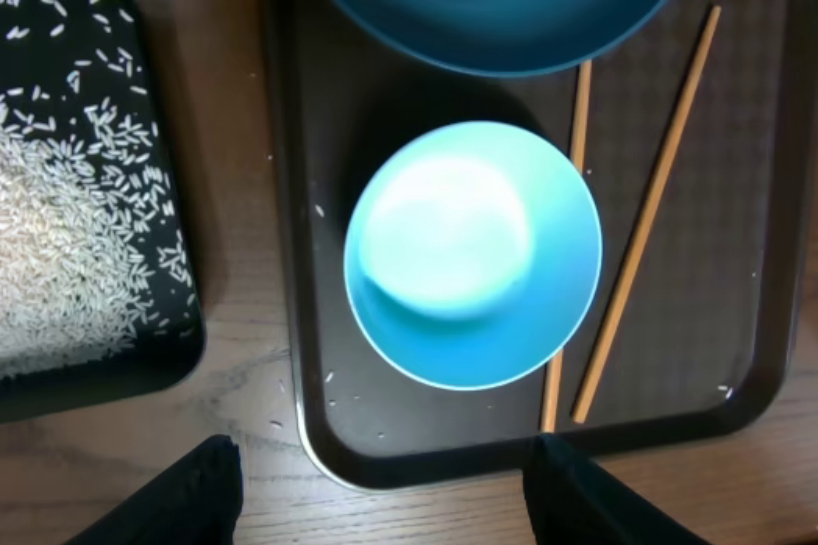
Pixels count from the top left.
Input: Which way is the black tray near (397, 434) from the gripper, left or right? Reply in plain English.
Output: To center on the black tray near (397, 434), the arm must translate right.
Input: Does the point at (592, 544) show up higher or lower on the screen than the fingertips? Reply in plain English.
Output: In the photo, the point at (592, 544) appears lower than the fingertips.
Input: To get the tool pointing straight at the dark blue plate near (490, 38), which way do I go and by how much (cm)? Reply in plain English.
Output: Aligning the claw with the dark blue plate in the end effector's frame takes 5.4 cm to the right and 7.1 cm up.
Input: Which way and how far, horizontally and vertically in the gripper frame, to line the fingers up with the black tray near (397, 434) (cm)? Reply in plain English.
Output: The alignment correction needed for the black tray near (397, 434) in gripper coordinates is 1.1 cm to the right and 13.0 cm down.
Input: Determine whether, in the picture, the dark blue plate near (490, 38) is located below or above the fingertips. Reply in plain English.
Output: The dark blue plate near (490, 38) appears above the fingertips in the picture.
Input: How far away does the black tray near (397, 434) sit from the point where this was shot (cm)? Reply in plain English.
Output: By my estimate, the black tray near (397, 434) is 28.4 cm from the camera.
